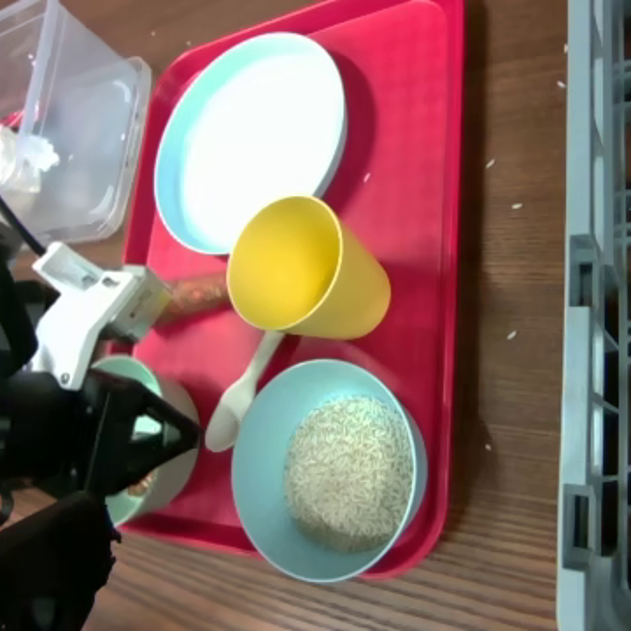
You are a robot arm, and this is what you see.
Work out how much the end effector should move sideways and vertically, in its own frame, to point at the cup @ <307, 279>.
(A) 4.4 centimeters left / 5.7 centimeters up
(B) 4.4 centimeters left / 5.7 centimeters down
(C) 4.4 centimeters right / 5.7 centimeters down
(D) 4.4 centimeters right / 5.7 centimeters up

(B)

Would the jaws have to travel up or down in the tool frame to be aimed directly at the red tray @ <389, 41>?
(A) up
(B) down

(A)

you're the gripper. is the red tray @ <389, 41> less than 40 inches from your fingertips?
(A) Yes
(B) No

(A)

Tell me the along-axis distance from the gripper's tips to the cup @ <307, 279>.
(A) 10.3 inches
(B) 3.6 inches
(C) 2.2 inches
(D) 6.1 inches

(A)

